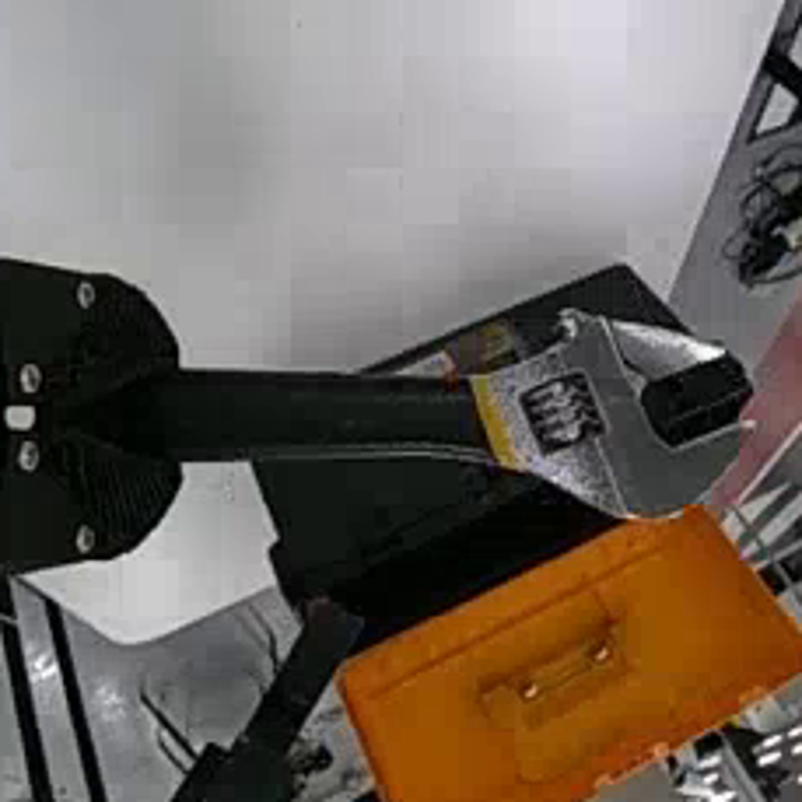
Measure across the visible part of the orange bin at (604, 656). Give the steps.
Real size ≈ 36.4 cm
Edge pixels: (375, 779), (760, 586)
Apparent size = √((760 - 375)² + (779 - 586)²) = 431 px
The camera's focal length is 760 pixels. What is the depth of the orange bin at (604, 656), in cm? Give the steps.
Distance from the camera = focal length × real size / apparent size = 760 × 36.4 / 431 = 64.2 cm
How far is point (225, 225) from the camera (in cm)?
40.3
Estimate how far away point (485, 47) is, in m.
0.386
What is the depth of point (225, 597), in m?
0.777
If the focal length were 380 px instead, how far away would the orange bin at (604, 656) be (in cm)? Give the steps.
Distance from the camera = focal length × real size / apparent size = 380 × 36.4 / 431 = 32.1 cm
